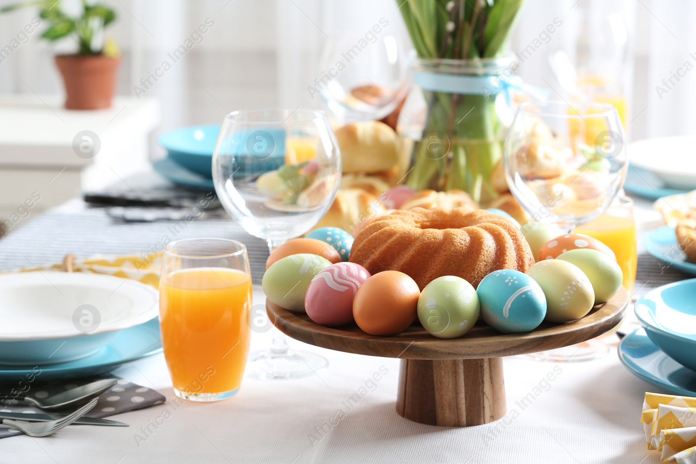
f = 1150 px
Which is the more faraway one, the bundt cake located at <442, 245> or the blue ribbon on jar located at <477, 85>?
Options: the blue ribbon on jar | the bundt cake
the blue ribbon on jar
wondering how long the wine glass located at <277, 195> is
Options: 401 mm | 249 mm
249 mm
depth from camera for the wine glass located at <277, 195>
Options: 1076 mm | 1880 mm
1076 mm
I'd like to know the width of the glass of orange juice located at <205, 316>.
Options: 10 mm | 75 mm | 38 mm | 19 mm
75 mm
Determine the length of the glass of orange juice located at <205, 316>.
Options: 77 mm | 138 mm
138 mm
